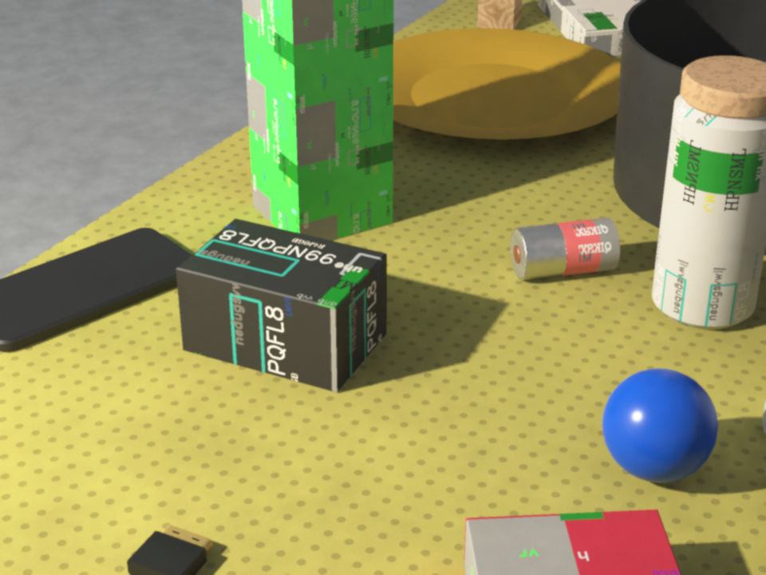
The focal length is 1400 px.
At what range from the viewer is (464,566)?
0.650m

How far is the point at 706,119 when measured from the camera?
0.760 metres

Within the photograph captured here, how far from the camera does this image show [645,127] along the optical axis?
0.913 metres

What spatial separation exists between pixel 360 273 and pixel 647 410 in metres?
0.184

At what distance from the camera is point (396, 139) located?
105.1 cm

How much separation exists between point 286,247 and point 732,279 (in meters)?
0.257

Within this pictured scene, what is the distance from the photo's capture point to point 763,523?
67.9cm

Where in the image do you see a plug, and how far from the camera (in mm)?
(170, 553), 647 mm

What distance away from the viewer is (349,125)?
0.883m

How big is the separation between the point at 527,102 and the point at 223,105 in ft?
6.297

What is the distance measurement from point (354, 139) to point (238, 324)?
17.2 centimetres

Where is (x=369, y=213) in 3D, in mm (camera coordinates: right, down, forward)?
(-9, -49, 924)

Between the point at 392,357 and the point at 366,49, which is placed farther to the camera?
the point at 366,49

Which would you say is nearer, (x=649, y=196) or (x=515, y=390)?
(x=515, y=390)

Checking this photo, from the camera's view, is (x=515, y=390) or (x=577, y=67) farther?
(x=577, y=67)

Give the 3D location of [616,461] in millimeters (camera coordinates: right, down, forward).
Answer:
(116, 86, 697)

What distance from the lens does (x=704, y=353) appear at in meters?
0.805

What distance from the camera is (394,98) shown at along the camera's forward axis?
109.1 centimetres

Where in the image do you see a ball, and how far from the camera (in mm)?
(660,425), 672 mm
